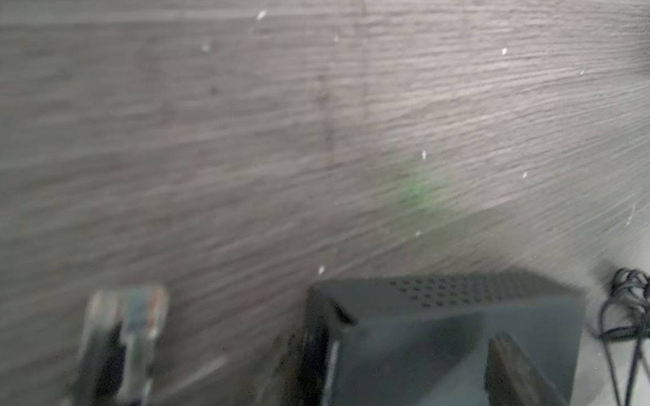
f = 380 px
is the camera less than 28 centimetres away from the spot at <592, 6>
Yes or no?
yes

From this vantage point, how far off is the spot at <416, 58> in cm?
approximately 10.7 centimetres

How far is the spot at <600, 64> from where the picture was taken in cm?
approximately 15.0 centimetres

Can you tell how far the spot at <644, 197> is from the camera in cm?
approximately 19.0 centimetres

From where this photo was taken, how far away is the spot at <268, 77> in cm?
approximately 9.0 centimetres

